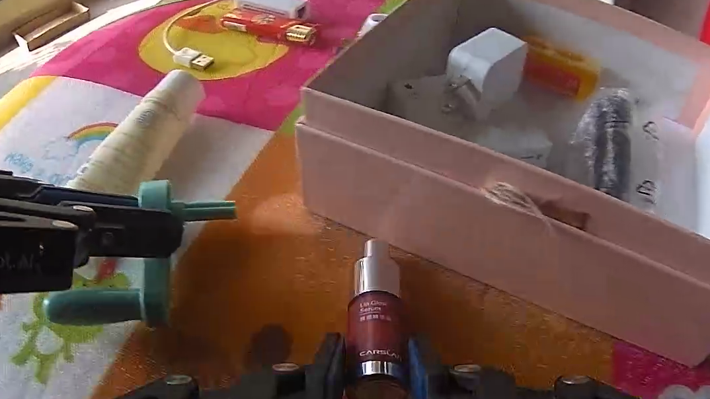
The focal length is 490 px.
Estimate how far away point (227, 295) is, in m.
0.202
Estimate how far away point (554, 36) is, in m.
0.303
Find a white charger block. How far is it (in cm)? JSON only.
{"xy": [486, 64], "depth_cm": 22.0}
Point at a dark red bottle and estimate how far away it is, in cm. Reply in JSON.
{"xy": [376, 359], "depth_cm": 12.3}
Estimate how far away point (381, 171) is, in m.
0.195
